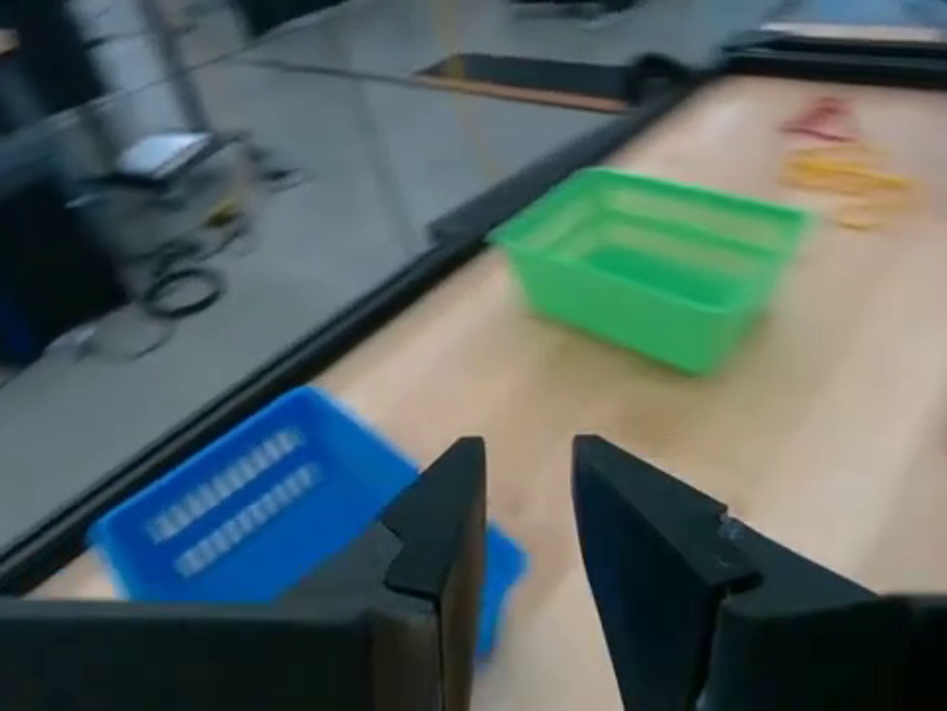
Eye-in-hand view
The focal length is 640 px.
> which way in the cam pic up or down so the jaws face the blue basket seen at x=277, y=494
down
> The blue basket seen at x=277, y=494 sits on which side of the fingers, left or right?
left
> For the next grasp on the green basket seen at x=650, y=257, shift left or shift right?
right
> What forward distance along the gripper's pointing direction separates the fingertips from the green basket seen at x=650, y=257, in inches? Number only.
13.3
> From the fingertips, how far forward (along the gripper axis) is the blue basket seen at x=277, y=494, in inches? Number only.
7.1
